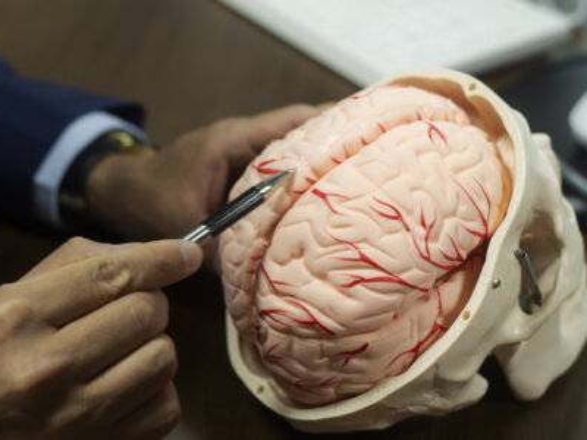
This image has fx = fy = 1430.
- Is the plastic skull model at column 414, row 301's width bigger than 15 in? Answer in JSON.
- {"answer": false}
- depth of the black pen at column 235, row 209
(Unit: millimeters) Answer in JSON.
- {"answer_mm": 680}
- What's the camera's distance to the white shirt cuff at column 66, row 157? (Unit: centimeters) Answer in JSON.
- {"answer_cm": 90}
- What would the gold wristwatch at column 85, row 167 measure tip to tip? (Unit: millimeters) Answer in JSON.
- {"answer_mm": 68}
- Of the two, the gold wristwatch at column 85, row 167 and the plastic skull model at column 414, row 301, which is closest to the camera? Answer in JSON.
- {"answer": "plastic skull model"}
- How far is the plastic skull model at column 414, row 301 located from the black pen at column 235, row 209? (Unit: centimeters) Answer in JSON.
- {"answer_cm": 9}
